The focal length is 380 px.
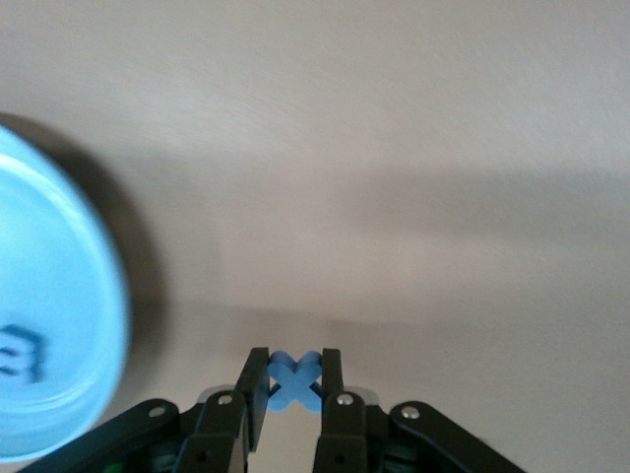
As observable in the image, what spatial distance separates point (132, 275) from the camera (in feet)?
0.686

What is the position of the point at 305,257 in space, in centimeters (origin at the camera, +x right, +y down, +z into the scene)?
(-0.6, 0.9, 19.6)

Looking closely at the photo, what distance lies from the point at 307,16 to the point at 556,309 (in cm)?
18.3

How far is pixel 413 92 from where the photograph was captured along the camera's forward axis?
173mm

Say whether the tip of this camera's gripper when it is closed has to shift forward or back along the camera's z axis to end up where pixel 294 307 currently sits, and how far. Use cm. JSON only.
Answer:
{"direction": "forward", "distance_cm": 3.8}

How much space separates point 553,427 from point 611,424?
0.091ft

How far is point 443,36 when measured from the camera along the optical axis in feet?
0.548

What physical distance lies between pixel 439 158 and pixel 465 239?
41mm

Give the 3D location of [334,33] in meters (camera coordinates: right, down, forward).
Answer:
(0.007, -0.094, 0.172)

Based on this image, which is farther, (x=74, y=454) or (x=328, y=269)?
(x=328, y=269)

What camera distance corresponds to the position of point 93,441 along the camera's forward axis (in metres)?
0.096

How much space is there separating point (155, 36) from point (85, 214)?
91mm

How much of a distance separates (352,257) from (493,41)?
11.6cm

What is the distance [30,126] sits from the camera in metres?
0.198

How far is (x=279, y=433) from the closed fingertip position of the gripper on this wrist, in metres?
0.076

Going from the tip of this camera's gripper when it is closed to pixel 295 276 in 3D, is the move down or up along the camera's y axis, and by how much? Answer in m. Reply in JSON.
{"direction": "up", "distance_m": 0.044}

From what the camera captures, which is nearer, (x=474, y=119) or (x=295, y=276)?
(x=474, y=119)

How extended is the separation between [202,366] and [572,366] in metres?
0.197

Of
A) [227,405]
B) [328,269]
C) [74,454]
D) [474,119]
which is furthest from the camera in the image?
[328,269]

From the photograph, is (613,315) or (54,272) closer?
(613,315)

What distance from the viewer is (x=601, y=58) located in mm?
162

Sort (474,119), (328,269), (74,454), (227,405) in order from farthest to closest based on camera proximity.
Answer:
(328,269)
(474,119)
(227,405)
(74,454)

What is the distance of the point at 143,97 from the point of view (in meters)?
0.188

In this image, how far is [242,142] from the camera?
187mm

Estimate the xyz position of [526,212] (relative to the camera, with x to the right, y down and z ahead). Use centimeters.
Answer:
(9.8, -1.3, 17.9)

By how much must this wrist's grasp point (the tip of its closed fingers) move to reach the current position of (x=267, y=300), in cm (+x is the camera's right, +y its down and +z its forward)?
(-1.7, -3.1, 3.9)

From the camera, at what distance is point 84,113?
193 millimetres
